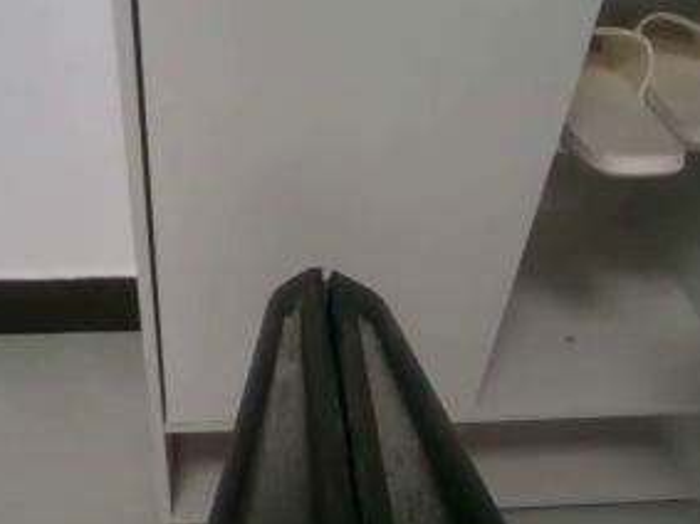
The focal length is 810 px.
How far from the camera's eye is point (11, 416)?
824mm

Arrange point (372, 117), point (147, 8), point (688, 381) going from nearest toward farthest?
point (147, 8), point (372, 117), point (688, 381)

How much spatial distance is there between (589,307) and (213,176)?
1.580 feet

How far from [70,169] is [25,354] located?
23.3 centimetres

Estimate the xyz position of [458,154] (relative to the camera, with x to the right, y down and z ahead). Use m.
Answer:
(0.066, -0.066, 0.524)

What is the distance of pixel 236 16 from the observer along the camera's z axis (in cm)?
43.7

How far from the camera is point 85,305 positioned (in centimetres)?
90.6

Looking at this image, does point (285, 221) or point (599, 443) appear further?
point (599, 443)

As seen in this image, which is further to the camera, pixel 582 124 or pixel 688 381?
pixel 688 381

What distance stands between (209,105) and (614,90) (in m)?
0.352

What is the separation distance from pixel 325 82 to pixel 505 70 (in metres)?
0.107

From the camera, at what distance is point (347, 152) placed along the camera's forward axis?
504mm

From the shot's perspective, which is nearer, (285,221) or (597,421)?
(285,221)

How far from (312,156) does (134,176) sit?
0.108 meters

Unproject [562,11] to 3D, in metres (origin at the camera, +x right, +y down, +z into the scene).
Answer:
(0.116, -0.138, 0.479)

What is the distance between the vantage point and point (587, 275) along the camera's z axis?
0.882m

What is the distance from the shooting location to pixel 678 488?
0.831 m

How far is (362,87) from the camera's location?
1.576ft

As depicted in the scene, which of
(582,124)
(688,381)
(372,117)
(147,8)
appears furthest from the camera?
(688,381)

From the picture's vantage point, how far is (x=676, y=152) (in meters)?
0.596

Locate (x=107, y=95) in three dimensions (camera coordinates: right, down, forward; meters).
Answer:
(-0.231, -0.158, 0.764)

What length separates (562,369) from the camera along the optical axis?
0.772 m

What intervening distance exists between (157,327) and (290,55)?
0.212 m
